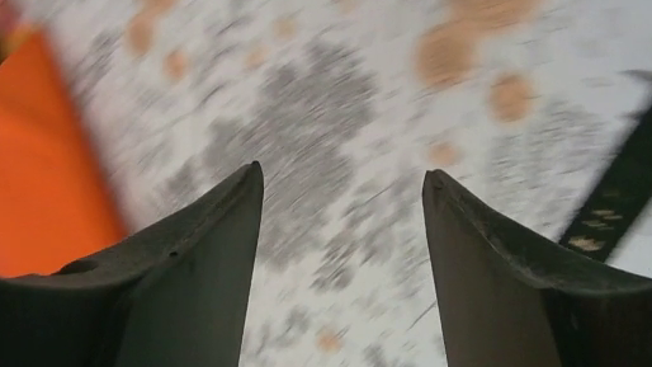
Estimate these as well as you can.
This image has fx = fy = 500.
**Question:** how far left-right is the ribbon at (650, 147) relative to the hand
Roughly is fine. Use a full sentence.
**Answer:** The left-right offset of the ribbon at (650, 147) with respect to the end effector is 13cm right.

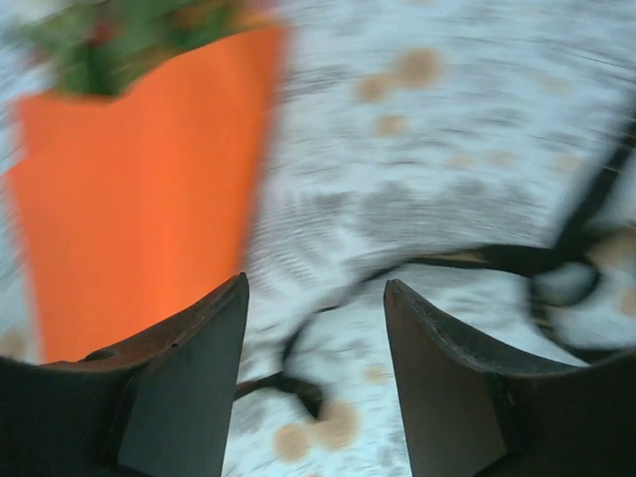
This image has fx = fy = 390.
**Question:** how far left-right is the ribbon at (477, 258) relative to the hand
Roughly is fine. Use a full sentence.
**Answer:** The left-right offset of the ribbon at (477, 258) with respect to the end effector is 12cm right.

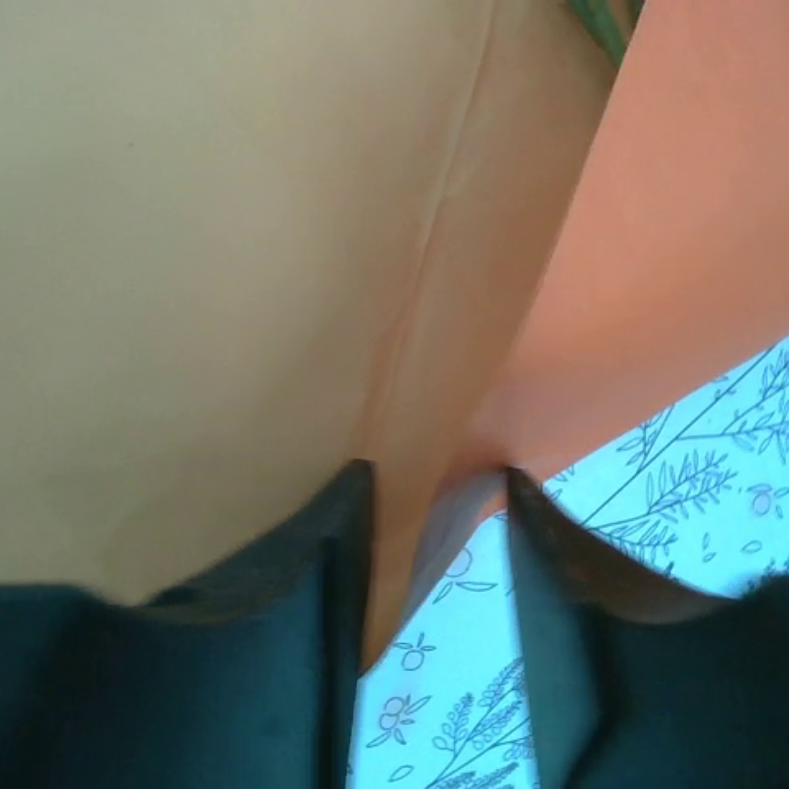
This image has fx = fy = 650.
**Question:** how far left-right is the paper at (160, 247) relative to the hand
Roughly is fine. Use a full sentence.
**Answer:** The left-right offset of the paper at (160, 247) with respect to the end effector is 6cm left.

